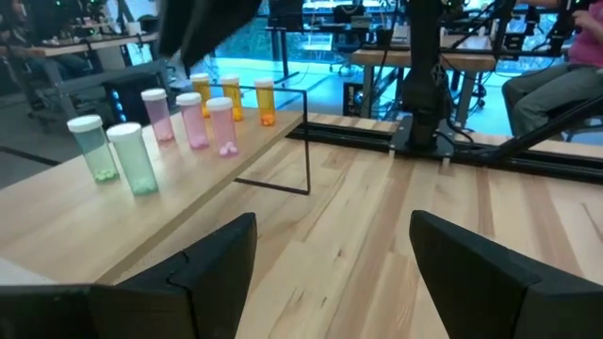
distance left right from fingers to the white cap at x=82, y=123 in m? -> left: 0.212 m
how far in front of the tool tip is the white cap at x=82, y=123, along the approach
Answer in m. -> 0.176 m
